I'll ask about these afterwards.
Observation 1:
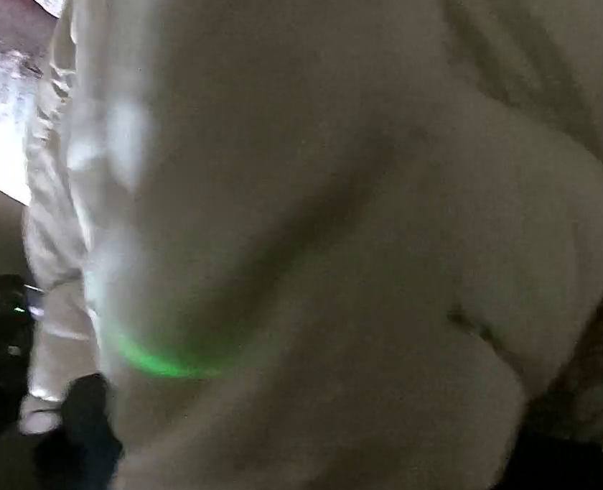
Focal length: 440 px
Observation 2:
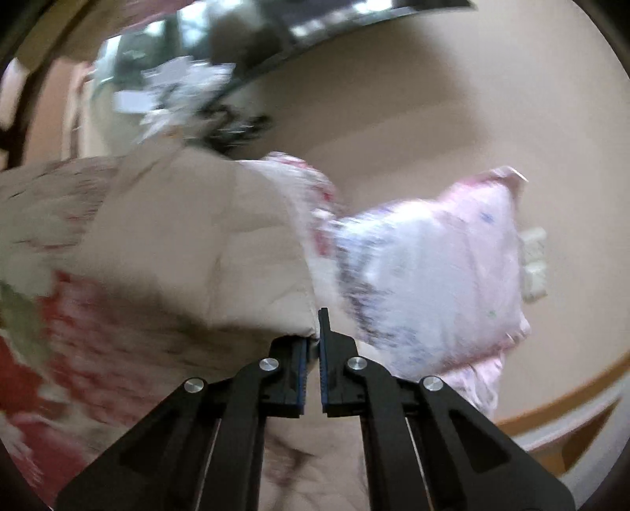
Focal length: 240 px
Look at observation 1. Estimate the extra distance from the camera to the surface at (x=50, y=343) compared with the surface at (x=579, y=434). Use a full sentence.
Along the optical axis, the surface at (x=50, y=343) lies beyond the surface at (x=579, y=434) by 10.8 cm.
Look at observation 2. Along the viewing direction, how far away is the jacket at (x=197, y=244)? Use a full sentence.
The photo places the jacket at (x=197, y=244) at a depth of 10.6 cm.
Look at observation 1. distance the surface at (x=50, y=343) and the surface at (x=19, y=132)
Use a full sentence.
The distance of the surface at (x=50, y=343) from the surface at (x=19, y=132) is about 40.8 cm.
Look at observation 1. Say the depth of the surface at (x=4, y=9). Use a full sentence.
The photo places the surface at (x=4, y=9) at a depth of 34.2 cm.
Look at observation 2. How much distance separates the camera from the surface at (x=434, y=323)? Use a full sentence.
The depth of the surface at (x=434, y=323) is 43.0 cm.
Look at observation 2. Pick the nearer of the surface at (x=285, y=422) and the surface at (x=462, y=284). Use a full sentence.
Comparing how far the surface at (x=285, y=422) and the surface at (x=462, y=284) are from the camera, the nearer is the surface at (x=285, y=422).
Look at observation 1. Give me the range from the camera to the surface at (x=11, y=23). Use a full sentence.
Measured from the camera, the surface at (x=11, y=23) is 35.2 cm away.
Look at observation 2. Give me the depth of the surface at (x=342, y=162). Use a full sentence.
The camera sees the surface at (x=342, y=162) at a depth of 56.7 cm.
